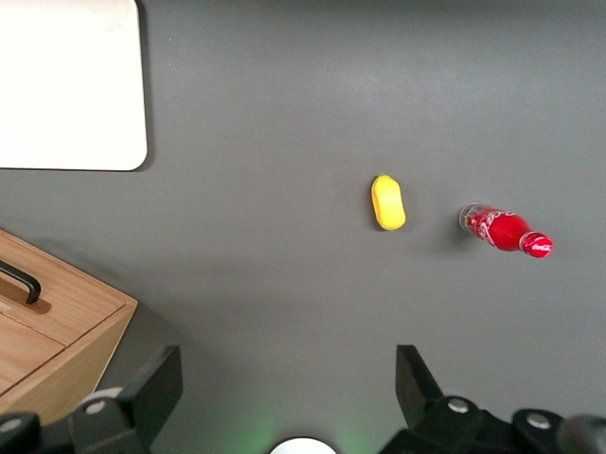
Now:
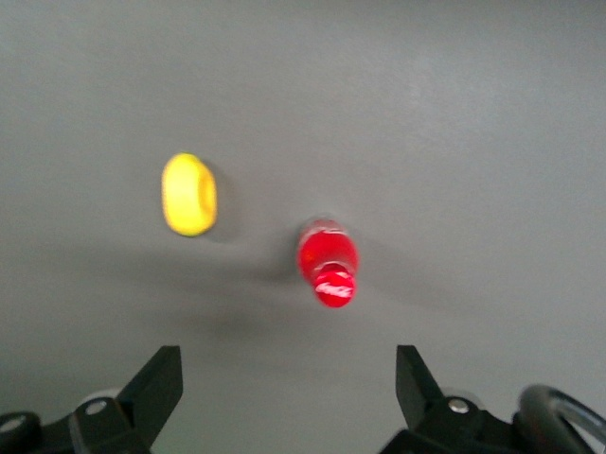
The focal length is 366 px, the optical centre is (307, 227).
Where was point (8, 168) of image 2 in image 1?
[262, 206]
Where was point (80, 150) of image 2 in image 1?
[308, 186]
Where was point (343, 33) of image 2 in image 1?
[479, 75]
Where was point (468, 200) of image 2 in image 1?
[579, 174]
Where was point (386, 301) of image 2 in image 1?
[526, 254]
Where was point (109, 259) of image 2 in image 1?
[333, 256]
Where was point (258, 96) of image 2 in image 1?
[424, 129]
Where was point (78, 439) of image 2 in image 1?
on the gripper
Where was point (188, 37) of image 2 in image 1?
[374, 97]
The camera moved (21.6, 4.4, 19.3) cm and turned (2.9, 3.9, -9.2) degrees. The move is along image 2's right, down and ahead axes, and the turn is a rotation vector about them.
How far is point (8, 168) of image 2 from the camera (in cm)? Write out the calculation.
In image 1: (262, 206)
Lens distortion: small
With the camera's turn undone = (262, 206) rotated by (-2.9, -3.9, 9.2) degrees = (239, 215)
Parallax in x = 239 - 8 = 231 px
Pixels from centre = 239 - 307 = -68 px
Depth = (focal length × move right - pixels from centre × move ahead) / parallax = (366 × 21.6 - (-68) × 19.3) / 231 = (7905.6 - (-1312.4)) / 231 = 9218 / 231 = 39.9 cm
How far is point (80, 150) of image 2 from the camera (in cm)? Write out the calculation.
In image 1: (308, 186)
Lens distortion: small
With the camera's turn undone = (308, 186) rotated by (-2.9, -3.9, 9.2) degrees = (288, 203)
Parallax in x = 288 - 80 = 208 px
Pixels from centre = 288 - 307 = -19 px
Depth = (focal length × move right - pixels from centre × move ahead) / parallax = (366 × 21.6 - (-19) × 19.3) / 208 = (7905.6 - (-366.7)) / 208 = 8272.3 / 208 = 39.8 cm
